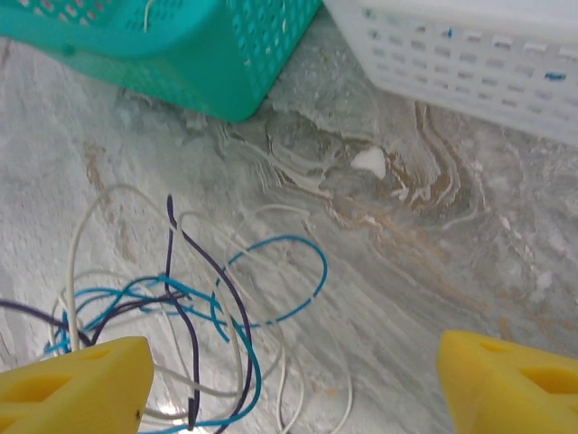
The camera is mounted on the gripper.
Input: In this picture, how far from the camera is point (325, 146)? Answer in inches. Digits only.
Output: 8.7
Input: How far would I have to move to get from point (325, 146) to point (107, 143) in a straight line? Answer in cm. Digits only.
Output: 17.6
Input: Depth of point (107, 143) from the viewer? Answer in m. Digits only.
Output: 0.277
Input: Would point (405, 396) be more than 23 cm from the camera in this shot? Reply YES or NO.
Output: NO
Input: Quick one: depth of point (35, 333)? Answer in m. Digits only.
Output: 0.230
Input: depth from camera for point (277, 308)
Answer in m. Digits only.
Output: 0.192
